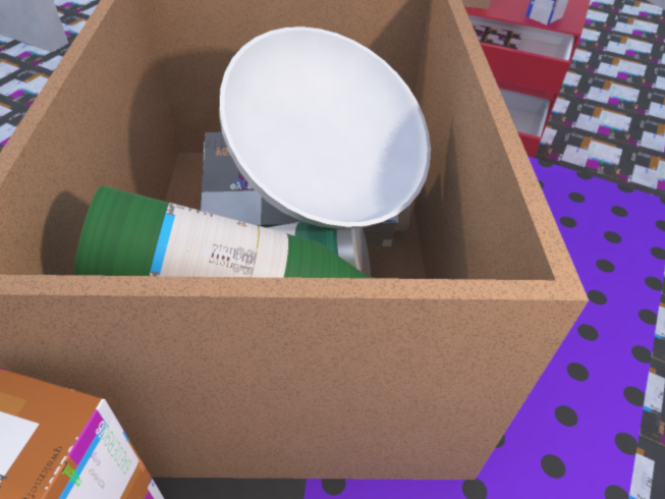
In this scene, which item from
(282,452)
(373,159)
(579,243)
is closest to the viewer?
(282,452)

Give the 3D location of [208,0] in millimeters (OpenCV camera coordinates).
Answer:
(-121, -243, 520)

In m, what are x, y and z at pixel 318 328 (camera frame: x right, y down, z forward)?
(-0.007, 0.037, 0.253)

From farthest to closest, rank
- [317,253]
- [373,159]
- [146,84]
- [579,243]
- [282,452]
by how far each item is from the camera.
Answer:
[579,243] > [146,84] > [373,159] > [282,452] > [317,253]

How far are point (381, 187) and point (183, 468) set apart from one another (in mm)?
255

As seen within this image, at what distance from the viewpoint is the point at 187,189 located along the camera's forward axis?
60.7 centimetres

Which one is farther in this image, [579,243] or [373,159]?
[579,243]

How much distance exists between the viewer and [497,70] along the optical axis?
1410 millimetres

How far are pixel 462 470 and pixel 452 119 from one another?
0.879 ft

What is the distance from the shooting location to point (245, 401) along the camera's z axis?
12.08 inches

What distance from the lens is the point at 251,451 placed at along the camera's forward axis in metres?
0.36

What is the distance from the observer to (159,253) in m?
0.30

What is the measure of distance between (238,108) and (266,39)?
54mm

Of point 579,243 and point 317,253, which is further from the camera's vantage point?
point 579,243

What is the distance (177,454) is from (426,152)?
28.2 centimetres

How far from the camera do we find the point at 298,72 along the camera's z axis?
1.390 feet

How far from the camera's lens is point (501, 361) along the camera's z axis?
0.909 ft

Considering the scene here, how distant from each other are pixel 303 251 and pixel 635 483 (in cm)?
111.7

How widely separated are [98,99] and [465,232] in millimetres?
296

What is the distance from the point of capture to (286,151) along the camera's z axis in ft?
1.34

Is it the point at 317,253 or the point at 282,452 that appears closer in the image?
the point at 317,253

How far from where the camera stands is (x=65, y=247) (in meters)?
0.35

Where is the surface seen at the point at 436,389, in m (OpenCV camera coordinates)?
(0.057, 0.078, 0.299)
